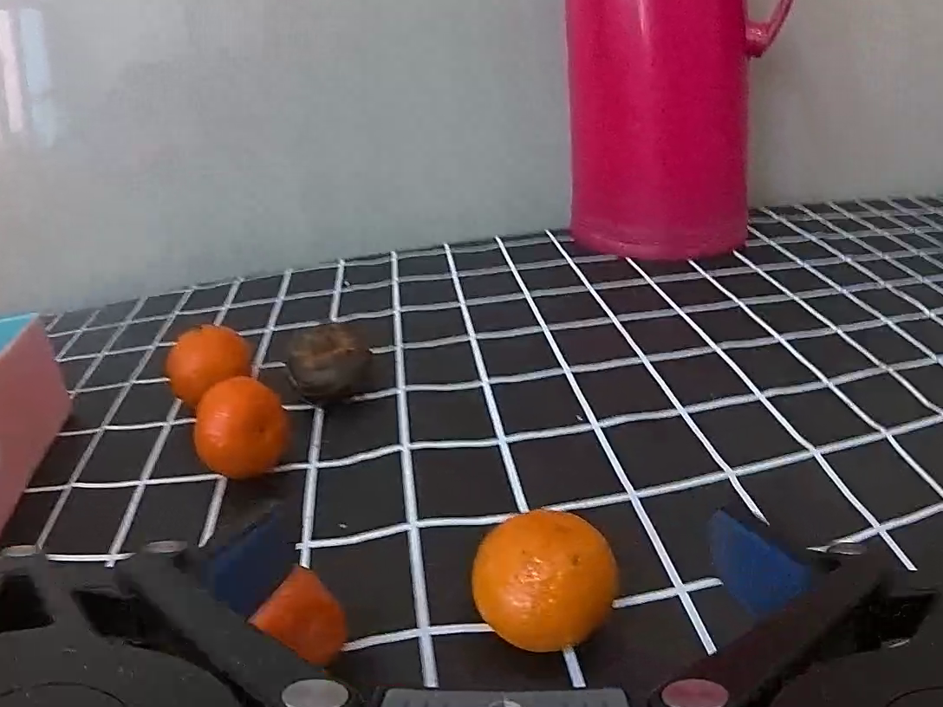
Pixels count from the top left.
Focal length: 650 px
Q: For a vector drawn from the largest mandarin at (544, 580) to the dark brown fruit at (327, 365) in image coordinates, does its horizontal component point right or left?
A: left
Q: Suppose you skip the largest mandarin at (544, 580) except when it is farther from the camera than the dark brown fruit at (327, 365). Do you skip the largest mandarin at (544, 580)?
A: yes
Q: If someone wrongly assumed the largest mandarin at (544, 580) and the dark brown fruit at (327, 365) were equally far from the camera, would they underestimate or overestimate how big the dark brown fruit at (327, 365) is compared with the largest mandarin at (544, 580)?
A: underestimate
